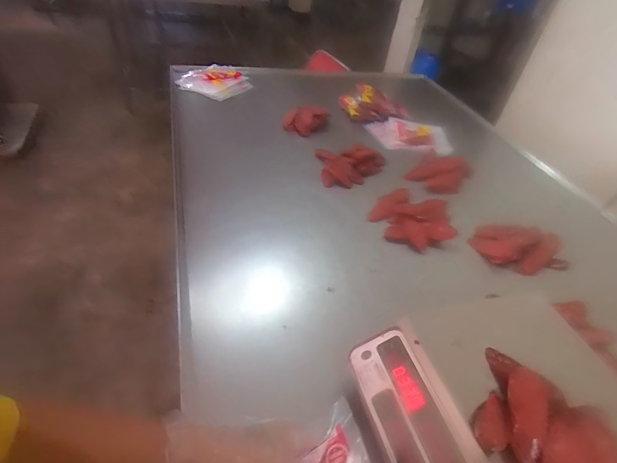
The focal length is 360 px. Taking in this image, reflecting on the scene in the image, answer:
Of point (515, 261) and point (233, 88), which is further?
point (233, 88)

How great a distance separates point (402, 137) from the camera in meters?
1.157

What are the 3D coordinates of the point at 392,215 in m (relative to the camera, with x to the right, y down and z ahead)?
(0.195, -0.037, 0.822)

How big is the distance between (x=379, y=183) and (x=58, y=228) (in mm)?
1641

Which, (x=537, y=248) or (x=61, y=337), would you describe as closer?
(x=537, y=248)

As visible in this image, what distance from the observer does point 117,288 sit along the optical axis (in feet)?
5.136

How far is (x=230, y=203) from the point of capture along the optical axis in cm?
83.1

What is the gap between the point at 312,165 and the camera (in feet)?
3.106

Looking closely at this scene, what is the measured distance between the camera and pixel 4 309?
1578 millimetres

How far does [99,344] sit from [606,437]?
165.0cm

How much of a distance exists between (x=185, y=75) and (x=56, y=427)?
1273 millimetres

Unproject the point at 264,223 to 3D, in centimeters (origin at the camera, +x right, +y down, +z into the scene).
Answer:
(-10.1, -1.8, 81.0)

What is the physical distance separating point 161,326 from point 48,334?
0.505 m

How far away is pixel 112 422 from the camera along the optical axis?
32.5 centimetres

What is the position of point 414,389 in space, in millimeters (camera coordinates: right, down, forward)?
(133, 198, 444)

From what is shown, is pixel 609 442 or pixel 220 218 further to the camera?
pixel 220 218

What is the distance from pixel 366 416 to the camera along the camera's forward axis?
0.452 metres

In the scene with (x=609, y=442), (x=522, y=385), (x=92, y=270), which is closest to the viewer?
(x=609, y=442)

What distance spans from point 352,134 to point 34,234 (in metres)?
1.619

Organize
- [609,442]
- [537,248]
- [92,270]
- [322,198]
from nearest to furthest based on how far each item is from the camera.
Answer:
[609,442], [537,248], [322,198], [92,270]

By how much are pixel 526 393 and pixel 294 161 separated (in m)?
0.723

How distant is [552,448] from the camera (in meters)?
0.350

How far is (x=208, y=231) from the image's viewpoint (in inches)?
30.49
